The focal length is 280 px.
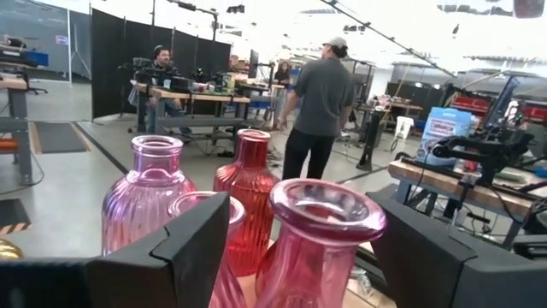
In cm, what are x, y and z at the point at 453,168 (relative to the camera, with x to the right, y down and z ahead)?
(90.4, 6.0, 139.3)

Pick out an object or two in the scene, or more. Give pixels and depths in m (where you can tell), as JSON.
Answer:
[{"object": "pink vase", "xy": [325, 222]}, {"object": "table", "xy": [203, 97], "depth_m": 3.116}]

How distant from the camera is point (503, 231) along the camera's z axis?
2249 millimetres

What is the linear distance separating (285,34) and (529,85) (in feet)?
13.934

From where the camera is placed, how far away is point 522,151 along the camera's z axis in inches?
48.50

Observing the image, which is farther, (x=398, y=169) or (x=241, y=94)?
(x=241, y=94)

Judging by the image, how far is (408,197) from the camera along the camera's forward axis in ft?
4.730

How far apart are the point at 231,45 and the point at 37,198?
382.5 cm

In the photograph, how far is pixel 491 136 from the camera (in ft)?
4.349

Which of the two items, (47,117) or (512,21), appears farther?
(512,21)

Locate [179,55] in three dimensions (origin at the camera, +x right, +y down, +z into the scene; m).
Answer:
(-1.576, -1.672, 4.561)

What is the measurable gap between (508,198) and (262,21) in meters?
5.163

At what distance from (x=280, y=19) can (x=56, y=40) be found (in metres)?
4.013

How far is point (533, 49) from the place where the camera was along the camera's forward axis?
4.332 m

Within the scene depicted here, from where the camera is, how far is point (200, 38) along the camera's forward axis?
4.715m

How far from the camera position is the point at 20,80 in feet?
6.738

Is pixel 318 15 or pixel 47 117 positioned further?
pixel 318 15

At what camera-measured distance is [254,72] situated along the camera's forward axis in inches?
159.44
